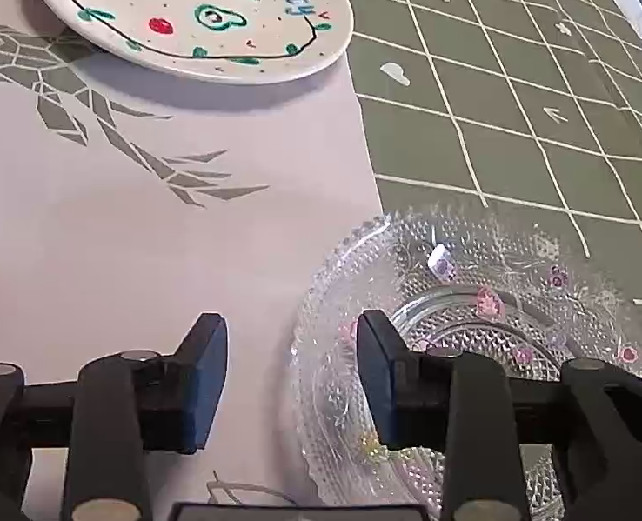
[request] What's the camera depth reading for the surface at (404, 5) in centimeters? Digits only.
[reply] 34.2
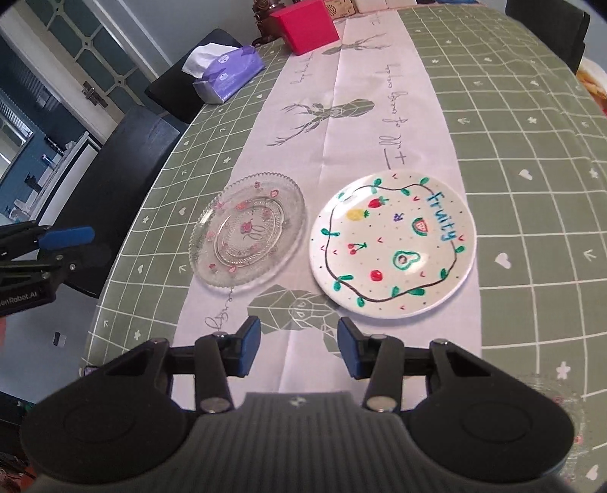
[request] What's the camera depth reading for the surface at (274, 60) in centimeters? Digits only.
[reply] 60.1
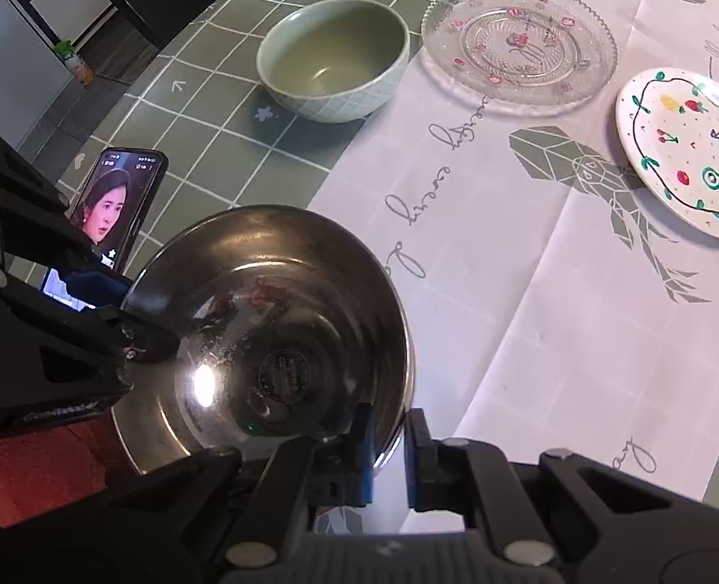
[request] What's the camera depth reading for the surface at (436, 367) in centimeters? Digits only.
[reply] 25.6
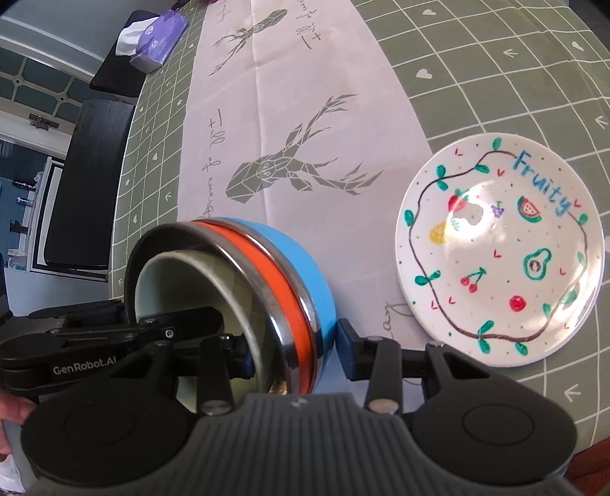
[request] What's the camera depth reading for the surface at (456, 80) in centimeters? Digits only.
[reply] 18.8
